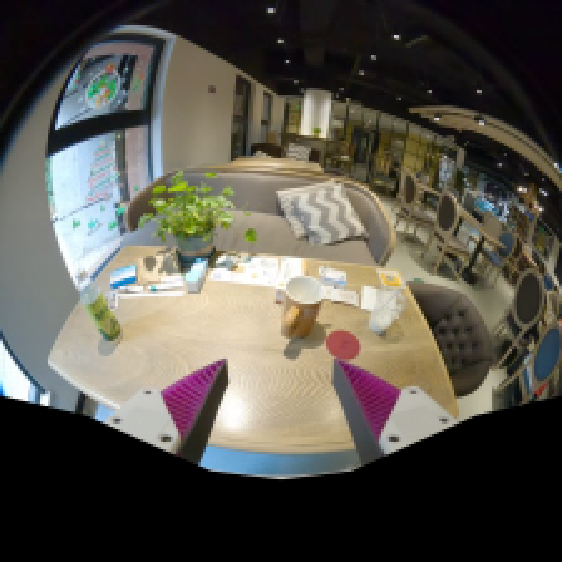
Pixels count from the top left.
(1) Distance, the surface at [447, 169] to the surface at [252, 249] in feet? Just the number.
Solution: 20.2
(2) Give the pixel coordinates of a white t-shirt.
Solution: white t-shirt not visible
(3) Are the camera and the smooth wooden table near [227, 339] separated by more than 0.96 ft?
Solution: yep
